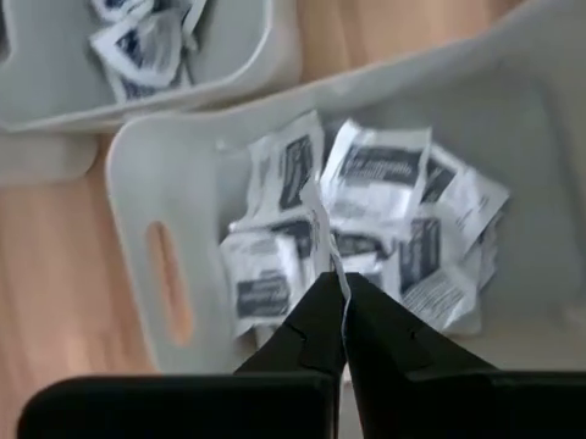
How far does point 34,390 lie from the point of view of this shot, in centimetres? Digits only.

28.2

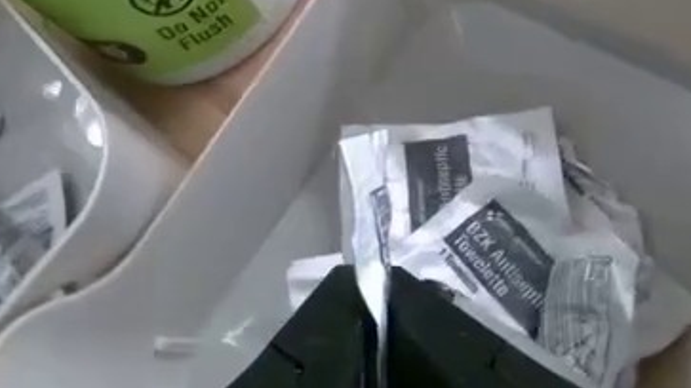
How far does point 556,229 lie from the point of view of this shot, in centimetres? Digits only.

17.4

